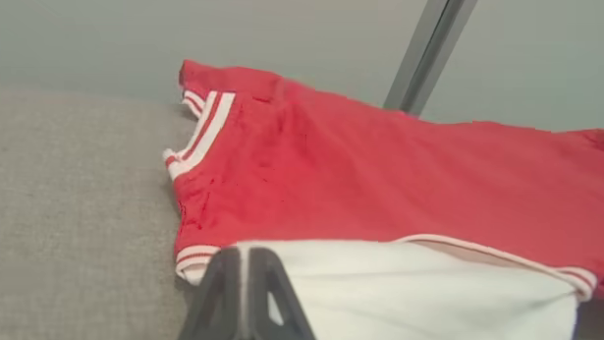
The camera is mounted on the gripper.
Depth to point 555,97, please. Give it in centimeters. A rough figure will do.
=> 81 cm from the camera.
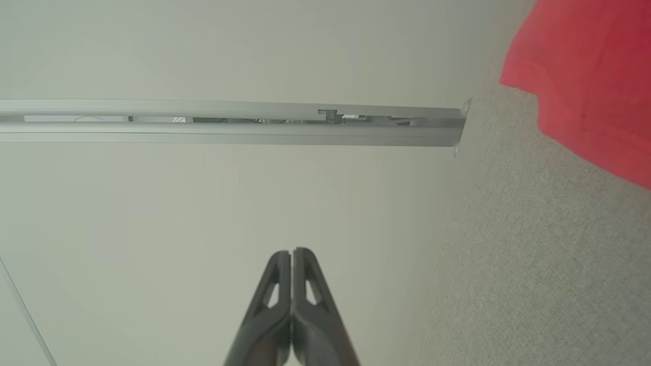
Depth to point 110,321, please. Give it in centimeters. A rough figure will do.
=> 82 cm from the camera.
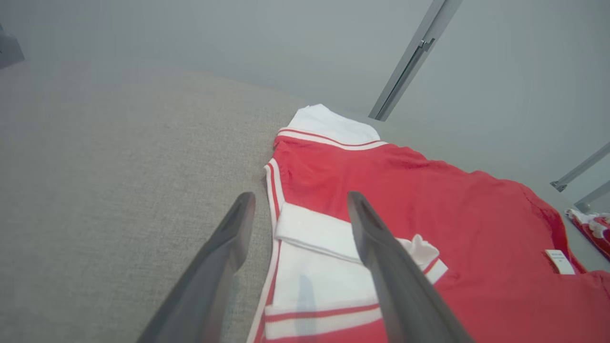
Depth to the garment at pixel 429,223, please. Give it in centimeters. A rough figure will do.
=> 25 cm from the camera.
